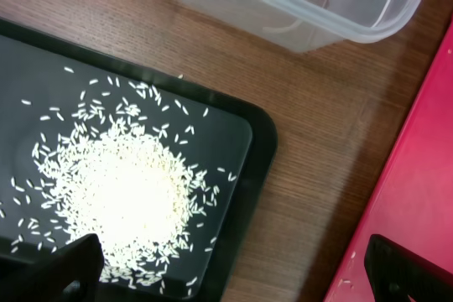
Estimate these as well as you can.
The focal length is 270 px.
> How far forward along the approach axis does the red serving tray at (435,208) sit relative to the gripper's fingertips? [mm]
126 mm forward.
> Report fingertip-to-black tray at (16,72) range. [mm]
203 mm away.
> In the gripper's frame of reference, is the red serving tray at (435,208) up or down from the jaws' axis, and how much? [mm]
Move the gripper 80 mm down.
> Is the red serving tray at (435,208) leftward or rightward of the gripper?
Going by the photo, right.
